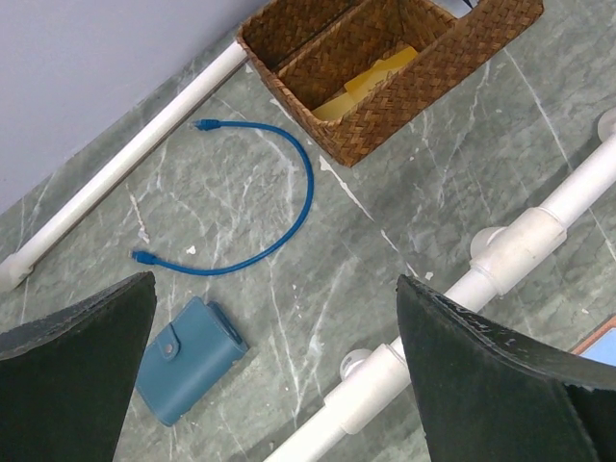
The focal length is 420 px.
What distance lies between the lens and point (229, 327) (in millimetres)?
412

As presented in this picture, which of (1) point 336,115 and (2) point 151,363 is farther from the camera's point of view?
(1) point 336,115

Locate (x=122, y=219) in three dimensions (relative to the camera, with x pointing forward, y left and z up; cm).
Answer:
(52.3, 23.8, 1.4)

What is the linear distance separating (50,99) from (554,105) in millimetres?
594

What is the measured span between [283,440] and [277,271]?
0.16 meters

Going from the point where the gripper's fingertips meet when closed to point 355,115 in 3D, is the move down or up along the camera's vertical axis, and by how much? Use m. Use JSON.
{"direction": "up", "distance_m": 0.123}

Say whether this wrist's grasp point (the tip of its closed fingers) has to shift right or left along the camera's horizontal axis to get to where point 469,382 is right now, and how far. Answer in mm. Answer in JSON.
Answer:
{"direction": "right", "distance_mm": 46}

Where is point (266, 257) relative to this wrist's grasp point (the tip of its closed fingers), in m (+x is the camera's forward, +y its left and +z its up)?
(0.286, 0.032, -0.009)

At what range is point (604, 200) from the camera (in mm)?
350

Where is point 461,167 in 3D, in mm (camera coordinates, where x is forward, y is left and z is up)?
(401, -146, 60)

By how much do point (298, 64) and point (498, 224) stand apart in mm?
245

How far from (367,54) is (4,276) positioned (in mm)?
526

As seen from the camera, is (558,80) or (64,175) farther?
(64,175)

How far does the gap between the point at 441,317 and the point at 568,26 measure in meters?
0.45

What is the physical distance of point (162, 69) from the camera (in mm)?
584

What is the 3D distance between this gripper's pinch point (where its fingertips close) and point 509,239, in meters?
0.22

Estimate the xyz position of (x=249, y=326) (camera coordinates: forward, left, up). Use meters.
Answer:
(0.413, 0.059, -0.096)

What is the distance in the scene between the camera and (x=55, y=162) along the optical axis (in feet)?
1.97

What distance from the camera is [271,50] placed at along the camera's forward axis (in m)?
0.51

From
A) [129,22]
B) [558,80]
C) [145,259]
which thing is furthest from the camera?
[129,22]

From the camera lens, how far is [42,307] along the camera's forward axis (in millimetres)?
513

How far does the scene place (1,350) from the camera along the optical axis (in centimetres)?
7.6

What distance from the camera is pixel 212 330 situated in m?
0.39

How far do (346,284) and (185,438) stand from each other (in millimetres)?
214

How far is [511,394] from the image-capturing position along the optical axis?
0.07 meters

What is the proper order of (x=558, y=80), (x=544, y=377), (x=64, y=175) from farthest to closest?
(x=64, y=175), (x=558, y=80), (x=544, y=377)
